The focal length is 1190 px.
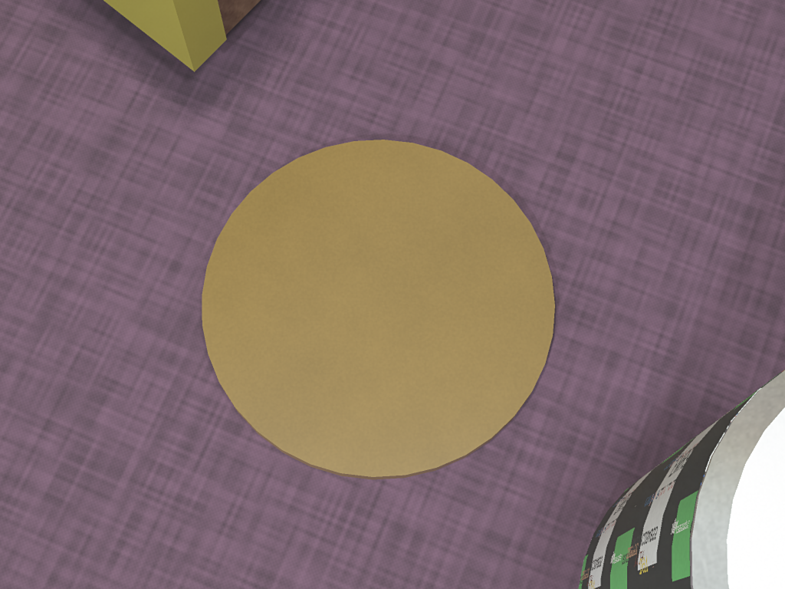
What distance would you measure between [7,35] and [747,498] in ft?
0.764

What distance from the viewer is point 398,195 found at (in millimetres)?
298

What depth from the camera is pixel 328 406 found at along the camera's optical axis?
28.1 cm

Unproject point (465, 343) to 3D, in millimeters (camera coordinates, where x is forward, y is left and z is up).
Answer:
(286, -18, -12)

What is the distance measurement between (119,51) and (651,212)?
0.477ft

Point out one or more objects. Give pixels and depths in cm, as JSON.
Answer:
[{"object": "coaster", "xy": [378, 309], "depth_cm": 28.9}]

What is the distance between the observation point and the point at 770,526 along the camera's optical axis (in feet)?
0.553

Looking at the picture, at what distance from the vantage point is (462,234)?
29.5 centimetres

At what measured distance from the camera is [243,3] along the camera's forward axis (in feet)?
0.982

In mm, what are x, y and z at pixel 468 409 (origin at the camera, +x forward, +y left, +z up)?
(281, -18, -27)

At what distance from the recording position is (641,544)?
208 mm

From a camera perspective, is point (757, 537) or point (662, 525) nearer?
point (757, 537)

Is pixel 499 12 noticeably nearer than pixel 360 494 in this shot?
No

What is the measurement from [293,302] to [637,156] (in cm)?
9.7

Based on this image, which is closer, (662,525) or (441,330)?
(662,525)

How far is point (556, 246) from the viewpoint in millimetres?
299

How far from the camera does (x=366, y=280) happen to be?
291 millimetres

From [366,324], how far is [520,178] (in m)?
0.057
